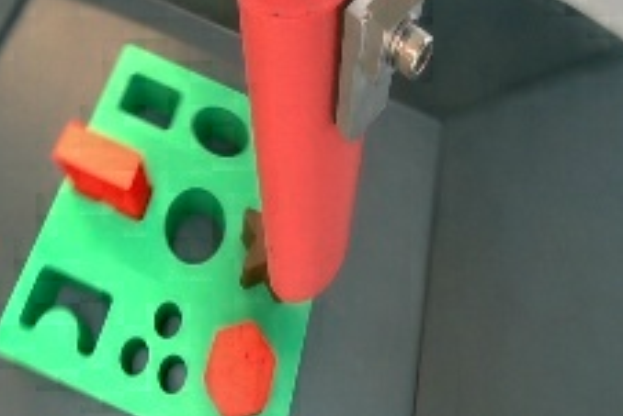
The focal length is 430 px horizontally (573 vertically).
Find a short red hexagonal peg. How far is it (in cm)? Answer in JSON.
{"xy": [243, 362], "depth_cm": 29.7}
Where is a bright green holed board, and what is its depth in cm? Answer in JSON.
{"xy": [114, 309], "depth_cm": 34.3}
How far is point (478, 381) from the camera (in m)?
0.367
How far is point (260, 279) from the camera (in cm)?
36.0
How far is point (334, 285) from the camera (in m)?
0.428
